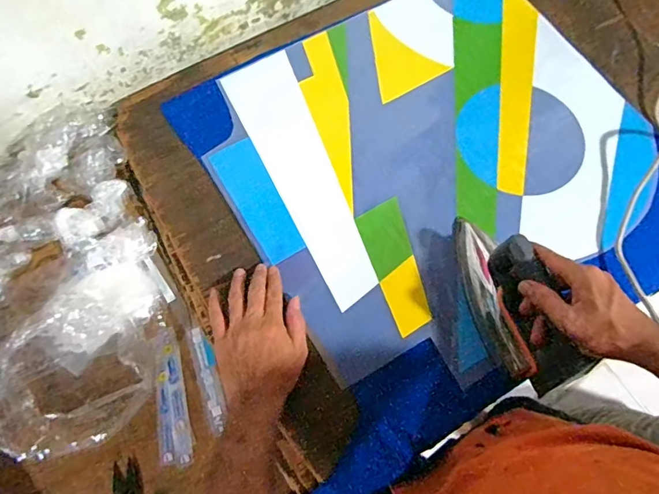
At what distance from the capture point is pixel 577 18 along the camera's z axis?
0.746 m

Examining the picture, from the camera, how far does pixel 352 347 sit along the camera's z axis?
1.779 feet

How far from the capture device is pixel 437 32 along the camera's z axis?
0.725 m

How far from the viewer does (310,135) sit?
64.3 cm

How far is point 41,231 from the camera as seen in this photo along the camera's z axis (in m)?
0.598

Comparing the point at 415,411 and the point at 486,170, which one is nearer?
the point at 415,411

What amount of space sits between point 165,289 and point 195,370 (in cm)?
11.4

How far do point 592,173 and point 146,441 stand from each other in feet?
2.228

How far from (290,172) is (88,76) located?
0.995ft

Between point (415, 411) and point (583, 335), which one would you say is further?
point (415, 411)

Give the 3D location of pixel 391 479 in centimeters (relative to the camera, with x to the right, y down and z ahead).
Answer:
(6.8, 25.5, 49.5)

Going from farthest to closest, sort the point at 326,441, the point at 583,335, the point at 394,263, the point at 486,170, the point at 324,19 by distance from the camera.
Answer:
the point at 324,19 → the point at 486,170 → the point at 394,263 → the point at 326,441 → the point at 583,335

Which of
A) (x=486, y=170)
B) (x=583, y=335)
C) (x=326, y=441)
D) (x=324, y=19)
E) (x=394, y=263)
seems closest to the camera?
(x=583, y=335)

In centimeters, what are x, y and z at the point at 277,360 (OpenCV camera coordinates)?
(-5.7, 12.4, 49.5)

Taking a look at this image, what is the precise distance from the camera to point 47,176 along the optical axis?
1.954 feet

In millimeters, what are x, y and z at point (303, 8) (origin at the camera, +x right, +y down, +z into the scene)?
(-43, -387, 734)

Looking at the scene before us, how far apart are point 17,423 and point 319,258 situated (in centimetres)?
39.1

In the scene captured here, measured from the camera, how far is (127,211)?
2.076 feet

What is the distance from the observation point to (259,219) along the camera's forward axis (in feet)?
1.953

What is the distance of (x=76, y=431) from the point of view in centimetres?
51.9

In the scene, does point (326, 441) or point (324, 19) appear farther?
point (324, 19)

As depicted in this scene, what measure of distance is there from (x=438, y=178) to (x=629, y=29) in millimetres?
433

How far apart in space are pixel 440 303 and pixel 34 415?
49.6 cm
